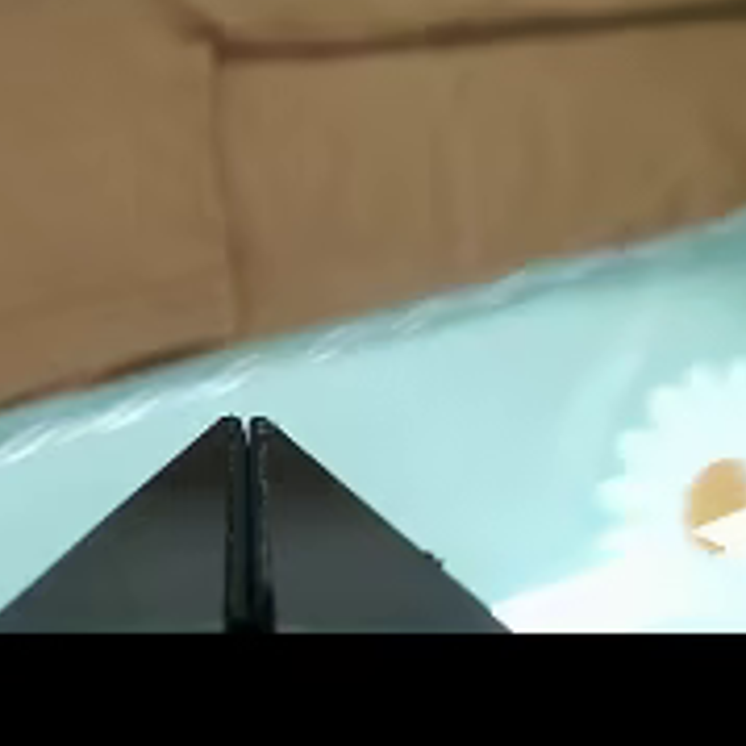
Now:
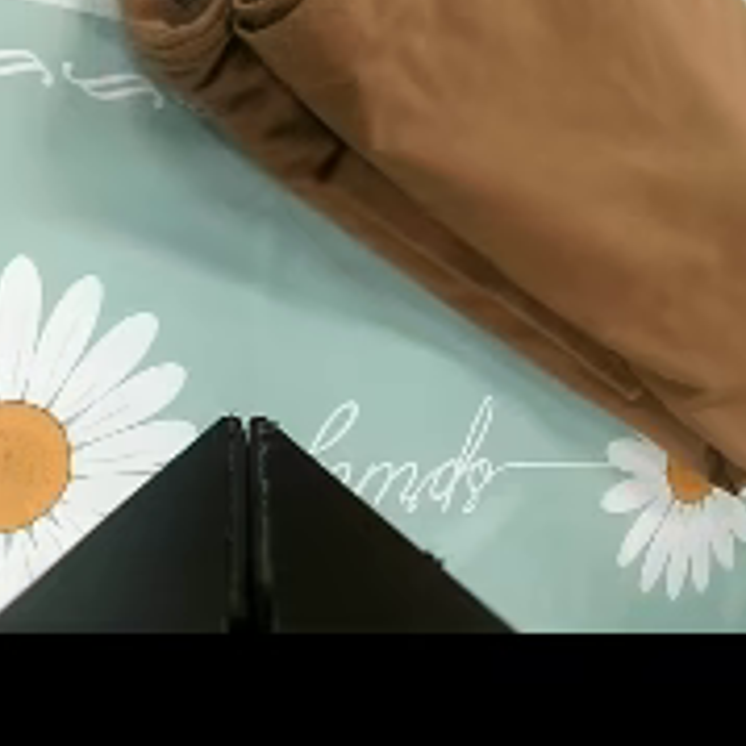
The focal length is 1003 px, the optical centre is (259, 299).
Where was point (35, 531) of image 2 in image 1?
out of view
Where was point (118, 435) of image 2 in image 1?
out of view
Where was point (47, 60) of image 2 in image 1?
out of view
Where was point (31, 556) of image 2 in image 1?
out of view
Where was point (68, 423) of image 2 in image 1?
out of view
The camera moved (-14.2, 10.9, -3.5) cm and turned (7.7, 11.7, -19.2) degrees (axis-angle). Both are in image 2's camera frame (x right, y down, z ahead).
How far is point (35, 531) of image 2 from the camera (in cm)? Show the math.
In image 1: out of view, so can't triangulate
Estimated depth ≈ 29.0 cm
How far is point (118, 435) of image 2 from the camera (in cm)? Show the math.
In image 1: out of view, so can't triangulate
Estimated depth ≈ 30.3 cm
